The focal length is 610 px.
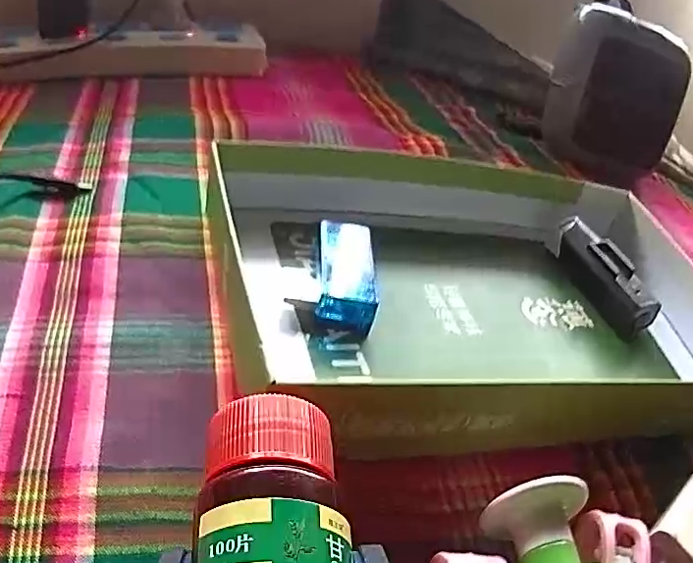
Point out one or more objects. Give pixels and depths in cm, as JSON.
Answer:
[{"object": "green box", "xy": [512, 421], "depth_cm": 18.8}, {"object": "red-capped bottle", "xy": [277, 555], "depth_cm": 9.2}]

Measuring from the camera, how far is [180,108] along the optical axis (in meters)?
0.373

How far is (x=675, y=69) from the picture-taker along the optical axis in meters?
0.415

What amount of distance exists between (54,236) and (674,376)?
0.972 ft

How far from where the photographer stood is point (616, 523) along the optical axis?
6.42 inches

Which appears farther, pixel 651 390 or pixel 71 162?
pixel 71 162

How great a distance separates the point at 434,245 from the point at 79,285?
16.3 cm

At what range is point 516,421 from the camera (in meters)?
0.189

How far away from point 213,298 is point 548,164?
0.316 meters

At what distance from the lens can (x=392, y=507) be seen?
0.172 meters

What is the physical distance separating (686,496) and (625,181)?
35.6 centimetres

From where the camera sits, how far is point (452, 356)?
23.2 cm

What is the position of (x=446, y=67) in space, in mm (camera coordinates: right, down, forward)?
(98, -208, 553)

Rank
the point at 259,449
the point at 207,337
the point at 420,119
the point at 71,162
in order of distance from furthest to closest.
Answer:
the point at 420,119, the point at 71,162, the point at 207,337, the point at 259,449

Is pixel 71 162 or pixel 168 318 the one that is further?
pixel 71 162

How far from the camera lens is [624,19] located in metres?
0.401

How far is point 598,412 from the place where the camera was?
7.82 inches

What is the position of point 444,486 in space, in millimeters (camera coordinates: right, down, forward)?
(32, 64, 183)
